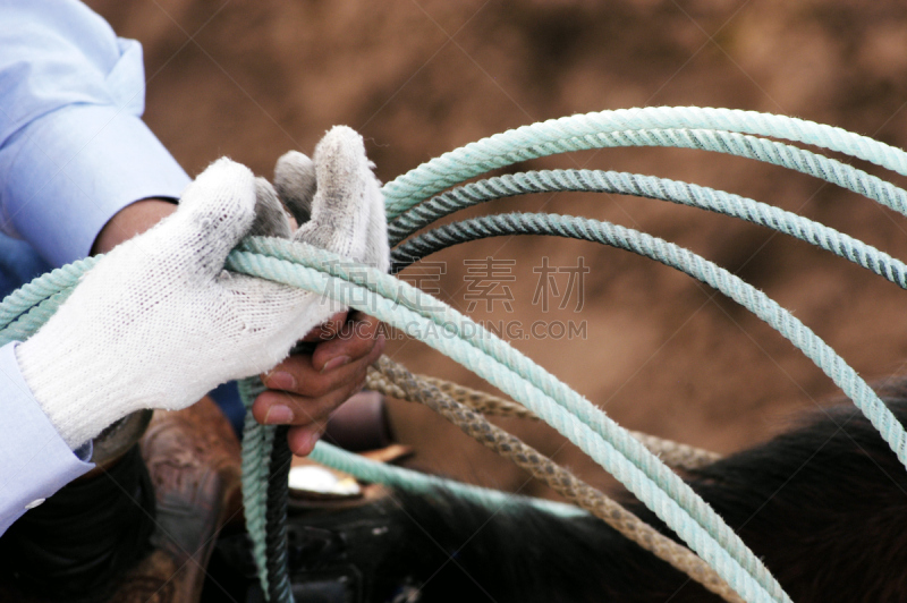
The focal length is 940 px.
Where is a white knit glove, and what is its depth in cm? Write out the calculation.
Pixel: (189, 290)
Edge pixels: (43, 406), (370, 171)
Size in pixels = sqrt((370 - 43)^2 + (406 - 171)^2) = 403 px
Actual size: about 19.0 cm
Depth = focal length * actual size / size in pixels = 940 * 19.0 / 403 = 44.3 cm
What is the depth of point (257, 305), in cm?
45.6
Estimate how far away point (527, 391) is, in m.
0.446
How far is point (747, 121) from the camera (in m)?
0.492
